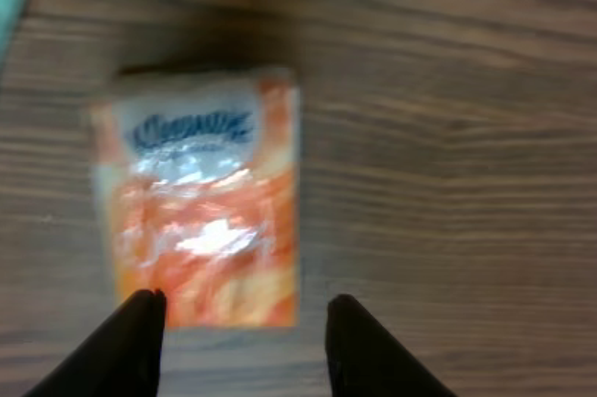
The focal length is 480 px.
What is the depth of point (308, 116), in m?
0.14
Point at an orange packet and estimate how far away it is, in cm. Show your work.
Location: (196, 174)
Edge pixels: (99, 197), (296, 197)
Size in pixels = 296 - 99 = 197 px
Physical size: about 5.2 cm
Depth = focal length * physical size / size in pixels = 480 * 5.2 / 197 = 12.7 cm
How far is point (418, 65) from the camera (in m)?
0.14
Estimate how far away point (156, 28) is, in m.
0.13
